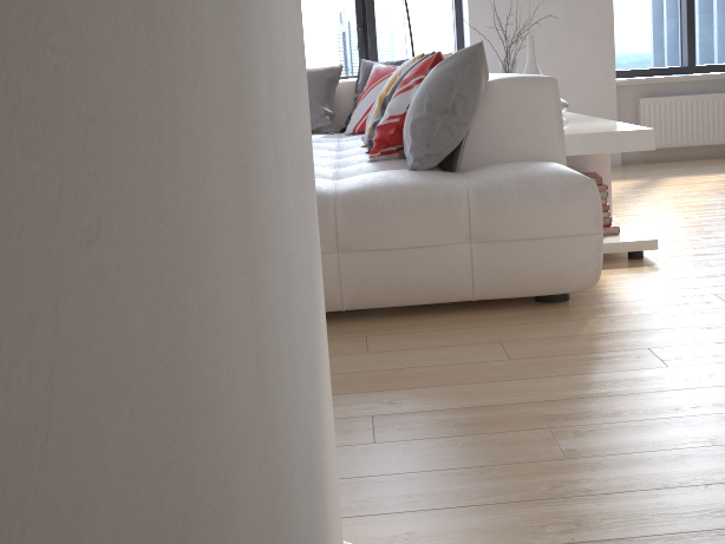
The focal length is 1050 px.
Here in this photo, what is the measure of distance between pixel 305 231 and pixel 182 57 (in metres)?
0.74

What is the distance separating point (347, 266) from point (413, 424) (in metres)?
0.98

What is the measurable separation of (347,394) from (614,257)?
5.87 feet

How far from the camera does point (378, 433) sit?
2.30 metres

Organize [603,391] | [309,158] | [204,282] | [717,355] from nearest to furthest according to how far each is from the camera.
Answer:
[204,282] → [309,158] → [603,391] → [717,355]

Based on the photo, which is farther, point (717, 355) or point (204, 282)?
point (717, 355)

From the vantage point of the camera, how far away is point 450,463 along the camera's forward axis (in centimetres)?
210

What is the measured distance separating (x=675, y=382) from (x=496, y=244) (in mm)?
897

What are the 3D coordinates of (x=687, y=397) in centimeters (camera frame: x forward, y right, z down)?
(237, 74, 29)

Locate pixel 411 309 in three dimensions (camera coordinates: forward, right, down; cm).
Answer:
(342, 16, 12)

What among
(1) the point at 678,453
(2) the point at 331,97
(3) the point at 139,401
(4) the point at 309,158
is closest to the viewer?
(3) the point at 139,401

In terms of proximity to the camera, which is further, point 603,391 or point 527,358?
point 527,358

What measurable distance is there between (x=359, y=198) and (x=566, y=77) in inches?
167

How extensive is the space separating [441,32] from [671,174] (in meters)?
2.00

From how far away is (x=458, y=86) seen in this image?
136 inches

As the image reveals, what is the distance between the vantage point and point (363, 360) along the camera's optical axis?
288 centimetres

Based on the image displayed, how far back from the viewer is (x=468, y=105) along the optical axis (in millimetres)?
3498

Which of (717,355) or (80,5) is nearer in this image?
(80,5)

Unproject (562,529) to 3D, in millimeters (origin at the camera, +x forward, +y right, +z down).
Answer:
(1770, 338, 435)

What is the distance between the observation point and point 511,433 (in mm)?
2234

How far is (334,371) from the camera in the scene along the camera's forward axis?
280cm

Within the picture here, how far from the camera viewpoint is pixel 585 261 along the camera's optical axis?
3.24m

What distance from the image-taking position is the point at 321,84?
19.7 feet
